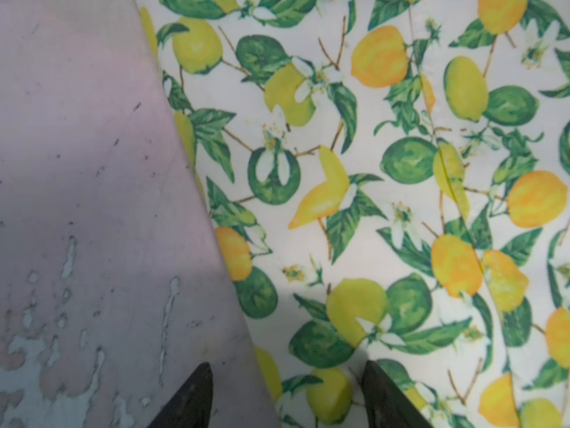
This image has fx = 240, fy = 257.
Operator: Quick check: how far is the surface at column 224, row 309 from the surface at column 367, row 286 (cm)?
Robot: 6 cm
Operator: Quick check: how far is the surface at column 325, row 18 from the surface at column 159, row 205 (cm)?
Robot: 10 cm
Operator: Quick check: how far is the surface at column 296, row 93 from the surface at column 92, row 310 (cm)?
Robot: 12 cm
Operator: How far into the scene is the surface at column 325, row 18, counting from the camera (cm)?
Robot: 11 cm
Operator: Tell me the distance between the camera and the surface at column 367, row 286. (in cm)
Robot: 10 cm
